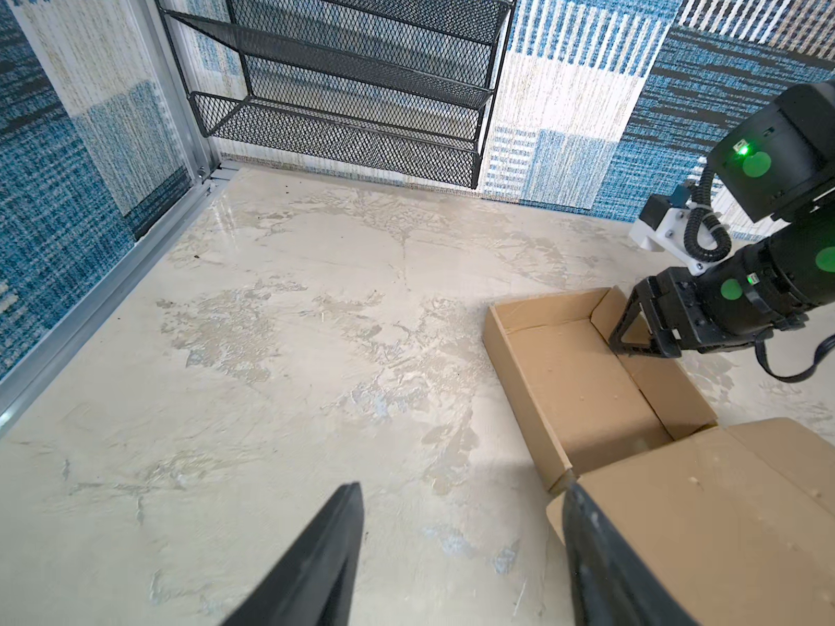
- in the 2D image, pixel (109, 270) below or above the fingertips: Above
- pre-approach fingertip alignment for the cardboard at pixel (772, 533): 19 cm right and 12 cm down
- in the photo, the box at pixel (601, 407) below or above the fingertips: Above
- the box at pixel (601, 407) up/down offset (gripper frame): 15 cm down
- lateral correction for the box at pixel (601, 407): Right
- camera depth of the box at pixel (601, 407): 34 cm
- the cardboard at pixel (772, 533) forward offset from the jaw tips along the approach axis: 6 cm
